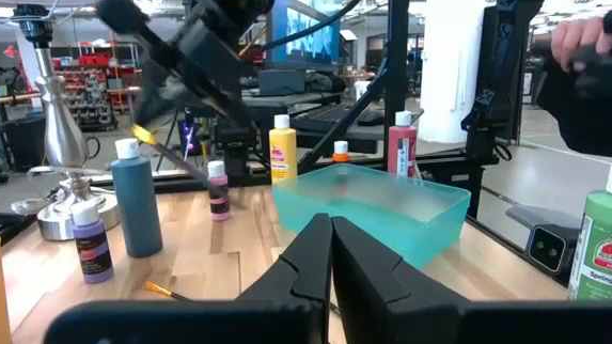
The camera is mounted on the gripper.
The range from the camera to the spot at pixel (203, 329) is 4 cm.
Between the spot at pixel (42, 322) and the spot at pixel (142, 243), the one that lies farther from the camera is the spot at pixel (142, 243).
The range from the camera to the spot at pixel (413, 290) is 6 cm.
The distance between the camera and the spot at pixel (150, 198) comes out to 48 cm.
Seen from the camera, the spot at pixel (369, 332) lies at a depth of 7 cm.
The scene depth at the spot at pixel (312, 267) is 7 cm.
